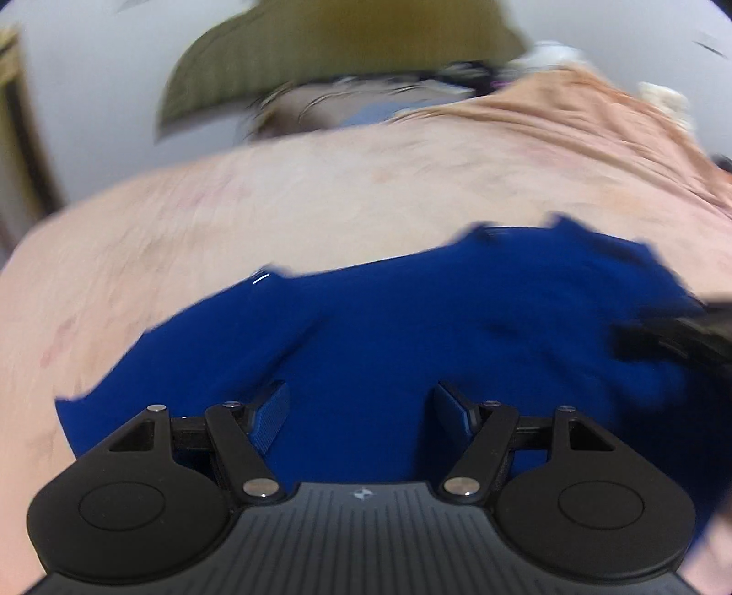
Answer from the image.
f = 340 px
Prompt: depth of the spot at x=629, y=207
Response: ~31.3 cm

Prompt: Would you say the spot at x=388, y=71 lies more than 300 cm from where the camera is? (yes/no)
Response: No

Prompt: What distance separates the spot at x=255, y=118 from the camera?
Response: ~102.0 cm

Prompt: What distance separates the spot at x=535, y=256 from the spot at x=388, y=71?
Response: ~138.2 cm

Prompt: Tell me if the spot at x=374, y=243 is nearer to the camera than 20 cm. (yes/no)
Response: No

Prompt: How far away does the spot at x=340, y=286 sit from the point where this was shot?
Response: ~21.7 cm

